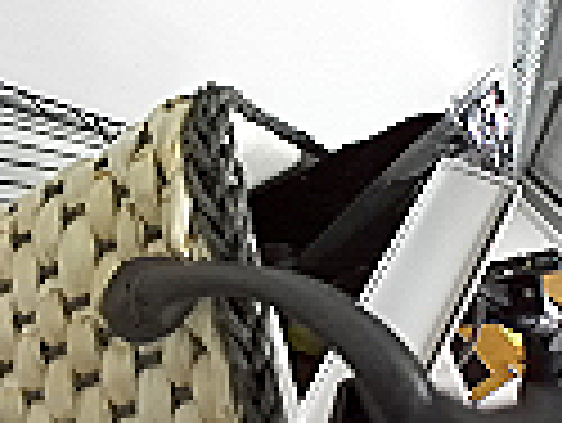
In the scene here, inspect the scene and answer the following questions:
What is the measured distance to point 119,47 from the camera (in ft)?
2.043

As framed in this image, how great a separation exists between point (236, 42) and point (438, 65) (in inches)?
26.12

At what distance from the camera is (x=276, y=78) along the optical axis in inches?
32.37

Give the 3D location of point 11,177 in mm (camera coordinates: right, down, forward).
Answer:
(-419, -52, 647)

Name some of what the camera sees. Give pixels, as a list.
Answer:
- weave [51, 294]
- dark loop handle [272, 285]

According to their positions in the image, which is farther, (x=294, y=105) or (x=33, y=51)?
(x=294, y=105)

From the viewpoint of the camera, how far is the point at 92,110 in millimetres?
671

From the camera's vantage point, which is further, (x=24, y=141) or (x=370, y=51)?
(x=370, y=51)

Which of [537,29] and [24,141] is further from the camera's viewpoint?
[537,29]

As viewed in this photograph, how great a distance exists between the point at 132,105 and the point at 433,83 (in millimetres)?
870

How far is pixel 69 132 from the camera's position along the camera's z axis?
66.5cm

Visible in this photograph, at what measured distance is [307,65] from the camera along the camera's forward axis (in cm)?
82.4

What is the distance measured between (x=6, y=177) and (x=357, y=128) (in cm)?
83.8

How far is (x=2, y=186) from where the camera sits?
2.090 feet

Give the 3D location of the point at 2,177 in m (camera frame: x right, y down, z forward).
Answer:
(-0.423, -0.051, 0.633)

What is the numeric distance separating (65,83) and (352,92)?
2.079 ft

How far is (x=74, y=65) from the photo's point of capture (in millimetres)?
591

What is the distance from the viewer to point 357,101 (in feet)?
3.396
